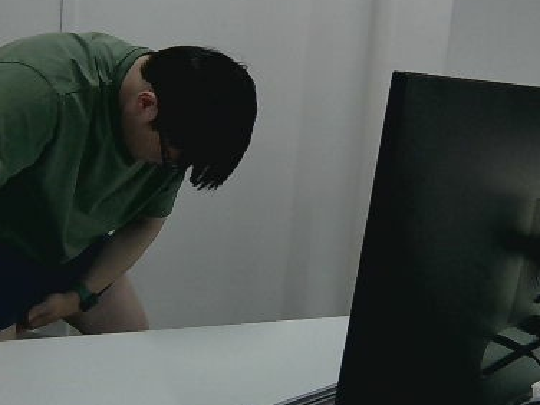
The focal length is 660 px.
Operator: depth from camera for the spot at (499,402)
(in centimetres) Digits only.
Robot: 65.1
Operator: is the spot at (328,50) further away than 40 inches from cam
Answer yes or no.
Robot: yes
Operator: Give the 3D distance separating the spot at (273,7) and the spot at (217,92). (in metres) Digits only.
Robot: 1.412
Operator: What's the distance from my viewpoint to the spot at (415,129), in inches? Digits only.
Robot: 17.2
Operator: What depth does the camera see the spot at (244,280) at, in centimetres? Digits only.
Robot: 249.9
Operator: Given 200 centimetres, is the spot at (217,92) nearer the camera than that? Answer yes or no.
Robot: yes
